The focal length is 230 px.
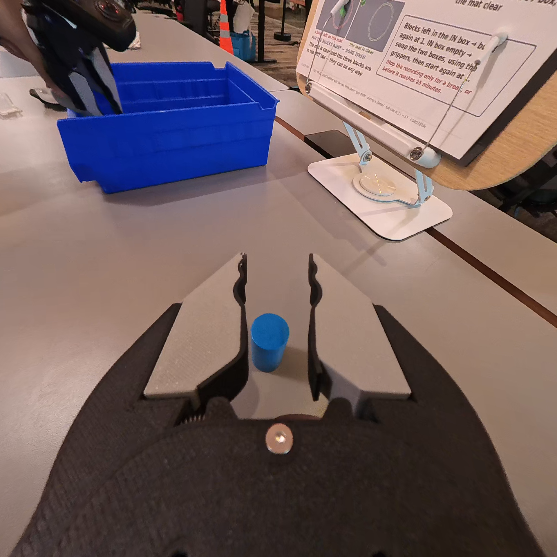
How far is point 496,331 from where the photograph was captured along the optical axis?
0.26m

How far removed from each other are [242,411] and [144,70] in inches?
21.52

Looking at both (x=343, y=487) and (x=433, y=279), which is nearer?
(x=343, y=487)

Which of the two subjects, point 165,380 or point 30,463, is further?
point 30,463

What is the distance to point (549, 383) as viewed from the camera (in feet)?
0.77

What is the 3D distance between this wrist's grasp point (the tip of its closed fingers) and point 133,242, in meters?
0.23

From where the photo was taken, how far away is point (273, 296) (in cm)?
26.7

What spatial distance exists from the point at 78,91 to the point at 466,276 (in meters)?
0.58

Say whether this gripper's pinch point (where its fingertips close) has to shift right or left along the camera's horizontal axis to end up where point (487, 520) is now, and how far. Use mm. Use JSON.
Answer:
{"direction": "right", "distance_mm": 36}

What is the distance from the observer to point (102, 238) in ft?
0.97

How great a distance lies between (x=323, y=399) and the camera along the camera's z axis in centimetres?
20.6

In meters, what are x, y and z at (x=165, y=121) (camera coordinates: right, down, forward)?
(-0.142, -0.199, 0.295)

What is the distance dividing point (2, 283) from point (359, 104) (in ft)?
1.45

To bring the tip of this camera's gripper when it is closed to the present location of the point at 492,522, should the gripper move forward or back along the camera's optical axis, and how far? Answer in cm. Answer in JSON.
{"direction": "back", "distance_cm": 11.1}

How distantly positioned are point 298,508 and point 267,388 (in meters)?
0.18

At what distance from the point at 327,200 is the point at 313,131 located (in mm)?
263

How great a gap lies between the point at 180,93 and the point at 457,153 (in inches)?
18.94

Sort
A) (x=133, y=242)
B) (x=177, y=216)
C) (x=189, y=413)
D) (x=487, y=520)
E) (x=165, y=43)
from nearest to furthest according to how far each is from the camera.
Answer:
(x=487, y=520) < (x=189, y=413) < (x=133, y=242) < (x=177, y=216) < (x=165, y=43)

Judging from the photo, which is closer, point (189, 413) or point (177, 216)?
point (189, 413)

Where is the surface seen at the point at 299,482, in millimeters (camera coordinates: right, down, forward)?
(4, 38, 44)

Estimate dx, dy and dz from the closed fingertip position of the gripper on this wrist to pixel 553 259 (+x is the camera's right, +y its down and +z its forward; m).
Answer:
(0.406, -0.013, 0.193)

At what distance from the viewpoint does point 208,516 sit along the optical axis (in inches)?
1.56

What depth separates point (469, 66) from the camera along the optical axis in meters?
0.20

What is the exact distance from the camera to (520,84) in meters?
0.18

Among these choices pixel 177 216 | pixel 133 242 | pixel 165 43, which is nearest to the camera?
pixel 133 242

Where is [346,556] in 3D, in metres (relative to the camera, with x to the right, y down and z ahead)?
(0.011, 0.043, 0.036)

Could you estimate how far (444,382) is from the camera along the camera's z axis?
6.5 cm
